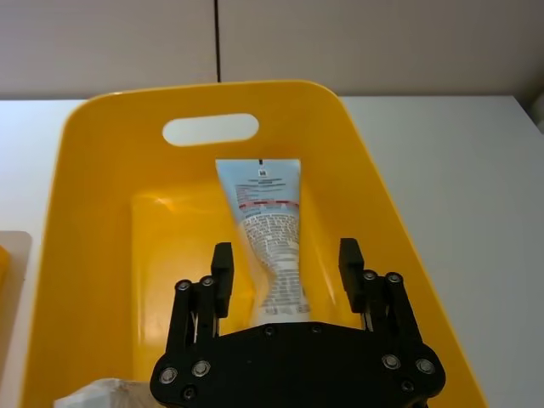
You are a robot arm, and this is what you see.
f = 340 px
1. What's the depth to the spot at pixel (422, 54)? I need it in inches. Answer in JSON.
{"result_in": 15.4}
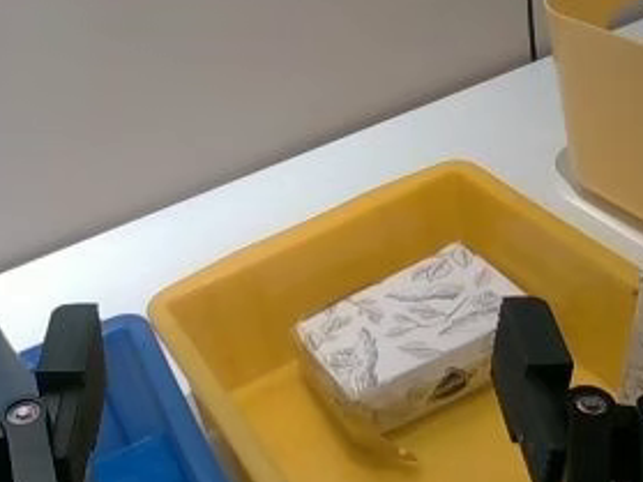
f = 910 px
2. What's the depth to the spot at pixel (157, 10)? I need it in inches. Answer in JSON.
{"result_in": 21.3}
